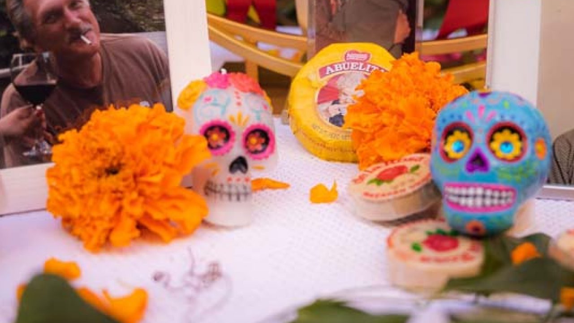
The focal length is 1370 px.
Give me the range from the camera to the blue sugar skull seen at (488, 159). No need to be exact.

0.70 m

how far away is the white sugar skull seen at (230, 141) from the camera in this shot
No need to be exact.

0.75 m

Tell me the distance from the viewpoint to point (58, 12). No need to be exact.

0.79 m

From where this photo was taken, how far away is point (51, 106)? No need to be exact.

0.78 m

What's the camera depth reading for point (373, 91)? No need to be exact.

0.82 m

